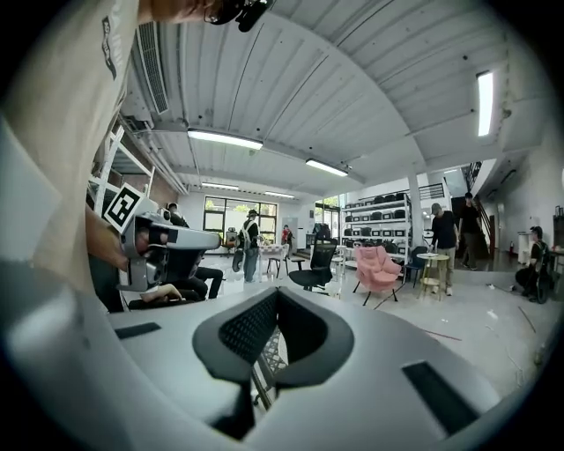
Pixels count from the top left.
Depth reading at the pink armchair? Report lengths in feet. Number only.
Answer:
6.6
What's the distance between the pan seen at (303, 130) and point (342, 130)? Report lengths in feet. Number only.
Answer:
Not in frame
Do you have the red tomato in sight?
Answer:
No
